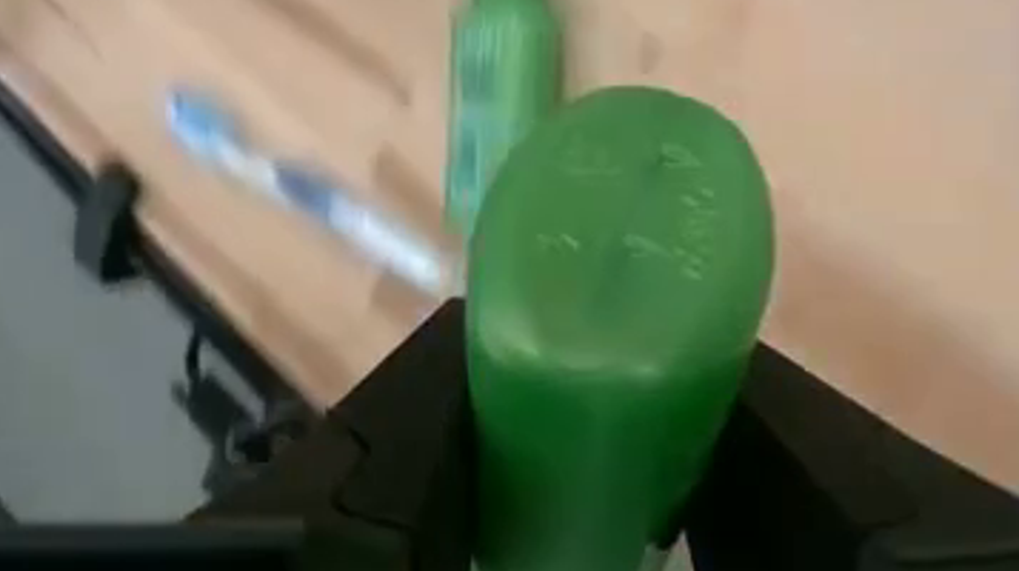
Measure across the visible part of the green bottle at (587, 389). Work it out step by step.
True size: about 2.2 cm
Endpoints: (471, 388), (737, 391)
Apparent size = sqrt((737 - 471)^2 + (391 - 388)^2) = 266 px
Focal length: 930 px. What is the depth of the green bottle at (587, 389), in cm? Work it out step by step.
Depth = focal length * true size / apparent size = 930 * 2.2 / 266 = 7.7 cm
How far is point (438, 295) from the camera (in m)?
0.353
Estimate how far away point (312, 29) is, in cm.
38.4
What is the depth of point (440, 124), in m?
0.354
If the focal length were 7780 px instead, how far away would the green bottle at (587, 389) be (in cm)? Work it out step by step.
Depth = focal length * true size / apparent size = 7780 * 2.2 / 266 = 64.3 cm
